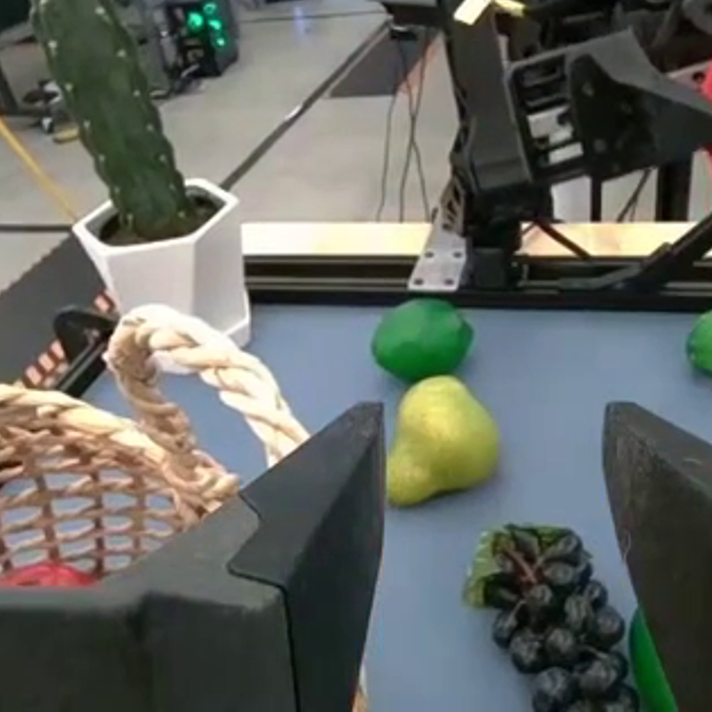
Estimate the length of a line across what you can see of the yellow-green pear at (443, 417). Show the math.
Physical span ≈ 8.1 cm
Edge pixels: (443, 376), (443, 491)
Span in the image = 491 - 376 = 115 px
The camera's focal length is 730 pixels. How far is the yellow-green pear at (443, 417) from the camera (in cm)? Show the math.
Distance from the camera = focal length * physical span / span in the image = 730 * 8.1 / 115 = 51.4 cm
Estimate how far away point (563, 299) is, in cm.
70.7
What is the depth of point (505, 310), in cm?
71.9
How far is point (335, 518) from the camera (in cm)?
7.3
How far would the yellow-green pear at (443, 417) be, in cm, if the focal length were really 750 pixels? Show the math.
Distance from the camera = focal length * physical span / span in the image = 750 * 8.1 / 115 = 52.8 cm
